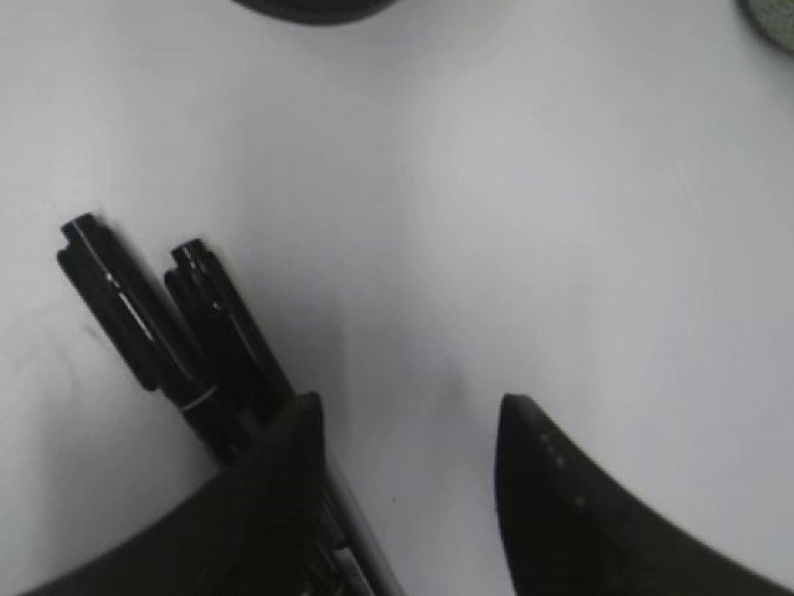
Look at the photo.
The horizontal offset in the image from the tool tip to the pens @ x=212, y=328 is 4.8 centimeters left.
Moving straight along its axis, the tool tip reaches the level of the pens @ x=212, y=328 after 3.6 centimeters.
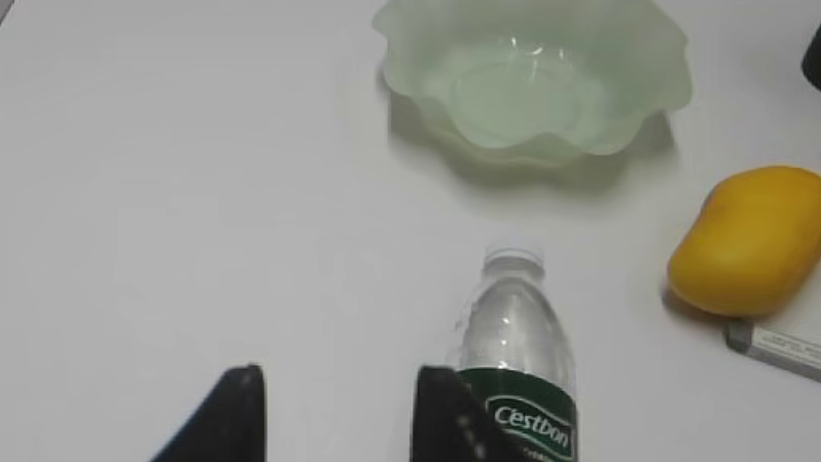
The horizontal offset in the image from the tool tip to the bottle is 8.7 centimeters right.
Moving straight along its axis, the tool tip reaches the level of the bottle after 20.5 centimeters.
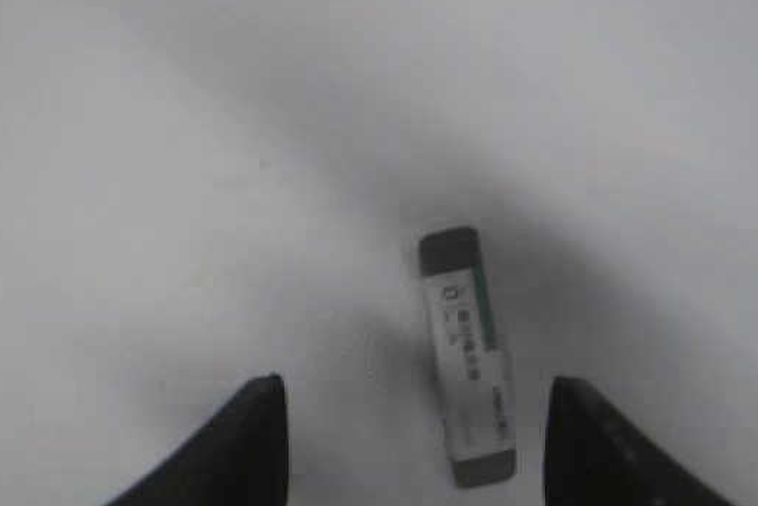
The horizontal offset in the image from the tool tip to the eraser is 1.4 centimeters right.
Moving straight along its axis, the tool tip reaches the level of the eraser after 5.4 centimeters.
